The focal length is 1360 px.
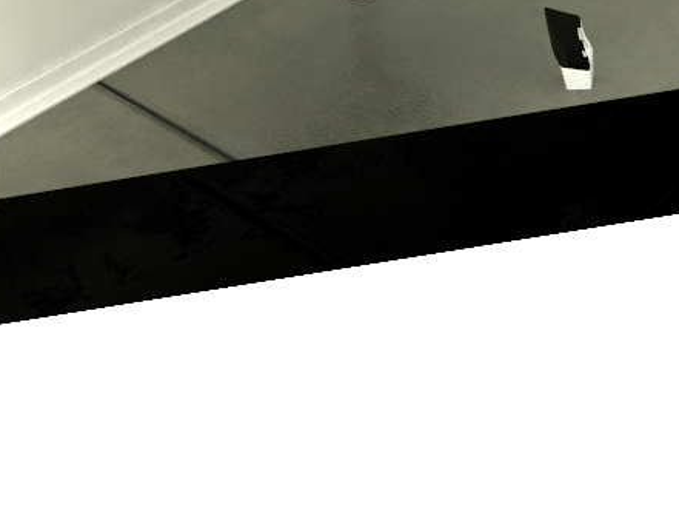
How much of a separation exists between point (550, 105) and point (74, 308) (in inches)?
22.3

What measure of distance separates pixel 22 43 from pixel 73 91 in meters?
0.08

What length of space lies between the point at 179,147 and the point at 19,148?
0.19 meters

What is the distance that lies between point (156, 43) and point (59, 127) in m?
0.18

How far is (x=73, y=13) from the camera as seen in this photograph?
5.29 ft

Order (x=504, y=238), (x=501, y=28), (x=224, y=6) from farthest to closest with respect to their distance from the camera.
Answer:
(x=224, y=6) → (x=501, y=28) → (x=504, y=238)

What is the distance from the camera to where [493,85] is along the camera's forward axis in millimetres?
1535

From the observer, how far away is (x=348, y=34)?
5.43ft

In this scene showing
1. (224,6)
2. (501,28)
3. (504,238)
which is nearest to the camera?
(504,238)

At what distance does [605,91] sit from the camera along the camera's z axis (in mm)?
1498

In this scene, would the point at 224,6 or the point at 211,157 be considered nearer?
the point at 211,157

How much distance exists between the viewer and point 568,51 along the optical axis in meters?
1.52

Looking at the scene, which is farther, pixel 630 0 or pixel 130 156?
pixel 630 0

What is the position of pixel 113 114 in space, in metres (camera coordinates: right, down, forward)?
(-0.26, -0.16, 1.58)

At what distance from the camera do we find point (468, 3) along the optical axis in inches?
66.0

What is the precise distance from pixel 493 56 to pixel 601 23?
0.46 feet

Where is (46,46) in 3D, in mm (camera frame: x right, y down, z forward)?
(-348, -247, 1608)

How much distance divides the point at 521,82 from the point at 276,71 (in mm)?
293

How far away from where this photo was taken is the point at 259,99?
157 cm

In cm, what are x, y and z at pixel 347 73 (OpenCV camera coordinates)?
(1, -21, 159)

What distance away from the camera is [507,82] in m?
1.54

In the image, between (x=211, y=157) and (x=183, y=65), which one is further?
(x=183, y=65)

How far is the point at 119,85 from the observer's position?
1632 mm
